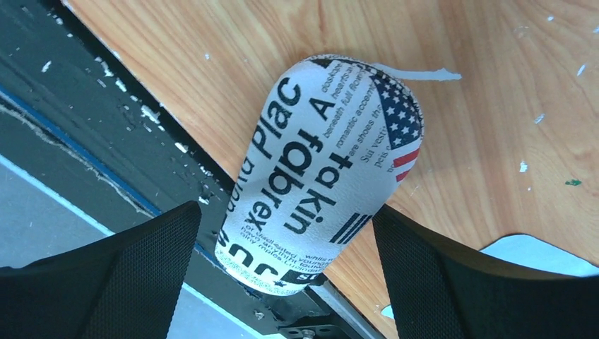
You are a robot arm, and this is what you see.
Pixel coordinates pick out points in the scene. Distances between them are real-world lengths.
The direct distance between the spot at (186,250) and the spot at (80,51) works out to 4.0 inches.
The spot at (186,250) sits 5.2 inches from the camera.
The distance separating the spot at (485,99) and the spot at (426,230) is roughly 2.4 inches.
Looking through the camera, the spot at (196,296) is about 11.5 inches away.
